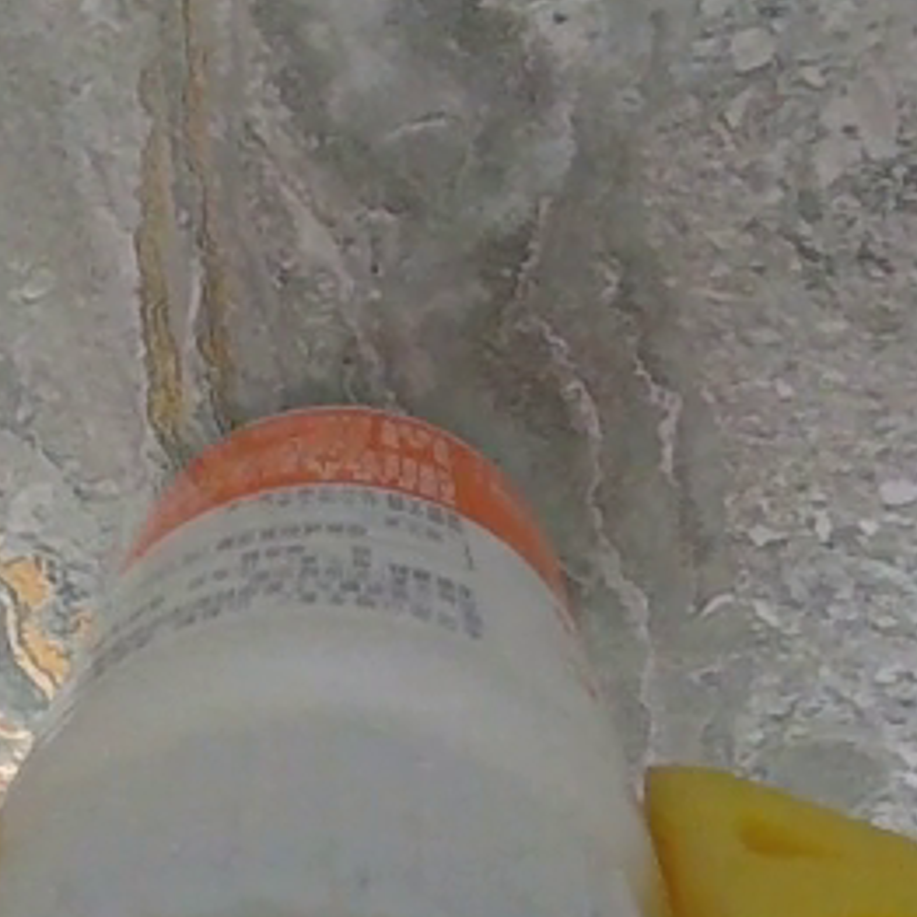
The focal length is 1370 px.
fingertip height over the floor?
about 5.0 centimetres
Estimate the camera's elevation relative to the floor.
about 13.5 centimetres
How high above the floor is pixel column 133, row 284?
about 0.0 centimetres
